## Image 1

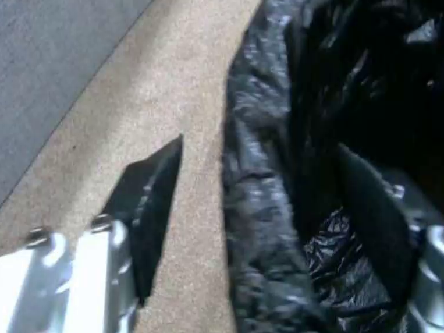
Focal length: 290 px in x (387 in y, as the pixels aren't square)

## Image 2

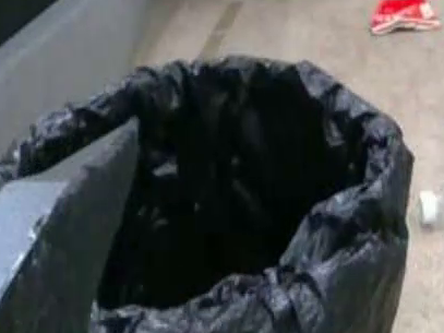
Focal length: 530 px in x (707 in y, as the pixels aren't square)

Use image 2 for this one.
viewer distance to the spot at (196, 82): 18.0 in
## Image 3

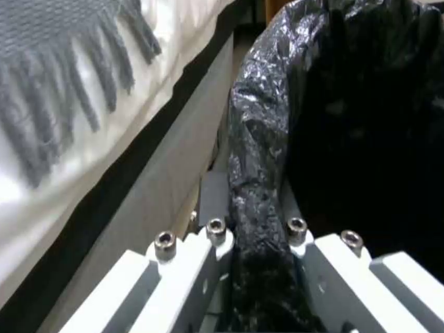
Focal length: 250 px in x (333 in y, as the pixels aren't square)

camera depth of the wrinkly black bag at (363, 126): 7.5 in
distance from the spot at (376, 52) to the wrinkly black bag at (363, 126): 1.6 in
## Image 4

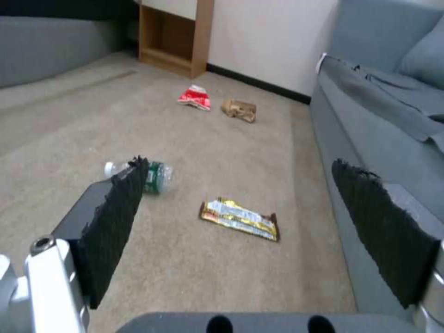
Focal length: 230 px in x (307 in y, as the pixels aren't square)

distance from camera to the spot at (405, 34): 49.7 in
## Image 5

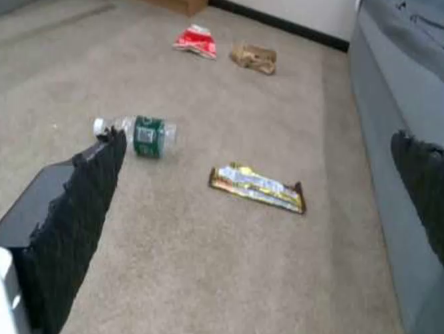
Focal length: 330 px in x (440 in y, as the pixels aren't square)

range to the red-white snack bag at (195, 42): 49.4 in
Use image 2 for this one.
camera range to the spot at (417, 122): 36.4 in
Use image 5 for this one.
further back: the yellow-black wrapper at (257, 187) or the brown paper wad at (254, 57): the brown paper wad
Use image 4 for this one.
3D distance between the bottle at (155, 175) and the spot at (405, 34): 59.5 in
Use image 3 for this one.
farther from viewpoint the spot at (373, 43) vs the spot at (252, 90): the spot at (373, 43)
